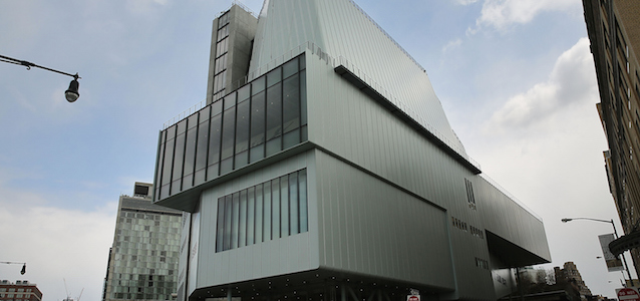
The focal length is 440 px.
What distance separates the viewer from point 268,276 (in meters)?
29.4

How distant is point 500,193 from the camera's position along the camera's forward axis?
2434 inches

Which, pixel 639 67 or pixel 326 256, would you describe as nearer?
pixel 639 67

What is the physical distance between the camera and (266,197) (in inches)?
1245

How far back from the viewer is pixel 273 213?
30.7m

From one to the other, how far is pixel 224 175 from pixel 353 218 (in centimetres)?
1043

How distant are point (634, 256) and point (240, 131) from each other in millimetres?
78191

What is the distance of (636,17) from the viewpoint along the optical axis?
1903 cm

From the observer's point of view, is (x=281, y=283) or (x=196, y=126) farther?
(x=196, y=126)

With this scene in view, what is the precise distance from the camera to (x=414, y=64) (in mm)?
60500

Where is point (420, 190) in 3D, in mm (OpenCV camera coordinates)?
(9286, 3650, 40844)

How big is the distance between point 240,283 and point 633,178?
3458cm

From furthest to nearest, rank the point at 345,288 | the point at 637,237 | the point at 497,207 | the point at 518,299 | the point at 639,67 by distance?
the point at 518,299 > the point at 497,207 > the point at 345,288 > the point at 637,237 > the point at 639,67

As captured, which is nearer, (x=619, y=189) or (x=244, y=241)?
(x=244, y=241)

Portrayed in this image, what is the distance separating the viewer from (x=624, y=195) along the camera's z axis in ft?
205

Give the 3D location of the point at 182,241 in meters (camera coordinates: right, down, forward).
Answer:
(-16.34, 10.76, 52.53)

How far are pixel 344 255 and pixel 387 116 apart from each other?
50.1 ft

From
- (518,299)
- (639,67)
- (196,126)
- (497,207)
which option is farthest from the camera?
(518,299)

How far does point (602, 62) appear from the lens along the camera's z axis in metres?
29.7

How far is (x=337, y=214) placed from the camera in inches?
1164

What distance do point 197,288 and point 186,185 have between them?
8.42 m

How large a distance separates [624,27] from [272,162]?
71.6 feet

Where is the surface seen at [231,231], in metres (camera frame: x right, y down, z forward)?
(-6.60, 6.00, 32.97)
